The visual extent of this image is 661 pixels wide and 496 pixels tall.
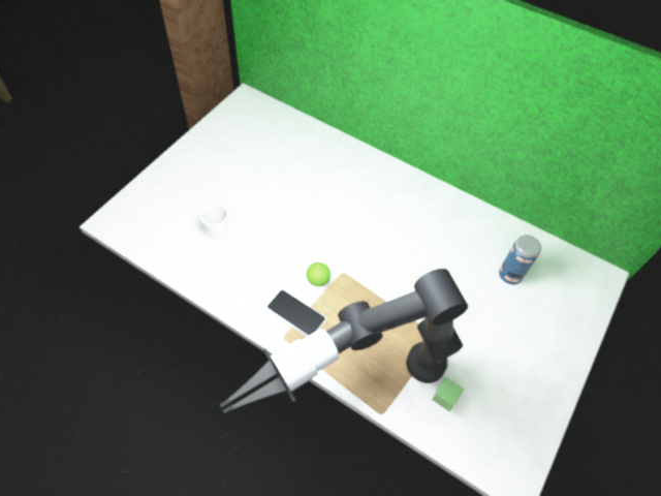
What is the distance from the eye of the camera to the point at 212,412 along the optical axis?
1.875 metres

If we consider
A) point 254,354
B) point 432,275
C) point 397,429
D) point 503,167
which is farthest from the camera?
point 254,354

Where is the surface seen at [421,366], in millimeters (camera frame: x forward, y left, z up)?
(1239, -204, -265)

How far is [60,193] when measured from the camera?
2.362m

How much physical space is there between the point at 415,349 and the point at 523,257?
33.9cm

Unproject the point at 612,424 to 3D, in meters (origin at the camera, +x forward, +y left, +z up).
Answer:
(1.923, -0.975, -0.608)

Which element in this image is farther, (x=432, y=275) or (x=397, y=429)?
(x=397, y=429)

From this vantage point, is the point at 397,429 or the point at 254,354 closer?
the point at 397,429

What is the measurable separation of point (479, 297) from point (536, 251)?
18.2cm

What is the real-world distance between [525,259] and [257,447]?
1072 mm

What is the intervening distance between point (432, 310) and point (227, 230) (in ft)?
2.269

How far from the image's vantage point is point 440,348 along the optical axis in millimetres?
1109

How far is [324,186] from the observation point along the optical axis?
1.572 meters

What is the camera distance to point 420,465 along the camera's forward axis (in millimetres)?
1815

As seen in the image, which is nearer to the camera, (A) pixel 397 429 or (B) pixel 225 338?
(A) pixel 397 429

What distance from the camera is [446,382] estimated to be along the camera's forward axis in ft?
3.997

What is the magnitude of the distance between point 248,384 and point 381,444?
3.098 feet

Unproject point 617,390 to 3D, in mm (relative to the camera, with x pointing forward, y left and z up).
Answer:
(1992, -1024, -508)

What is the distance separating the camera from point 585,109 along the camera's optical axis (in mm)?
1201

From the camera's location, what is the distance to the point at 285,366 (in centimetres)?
103.9

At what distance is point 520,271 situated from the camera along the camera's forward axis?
135.8cm

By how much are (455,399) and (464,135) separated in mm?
668

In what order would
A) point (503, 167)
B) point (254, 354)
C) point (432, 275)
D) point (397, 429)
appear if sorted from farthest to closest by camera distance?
1. point (254, 354)
2. point (503, 167)
3. point (397, 429)
4. point (432, 275)
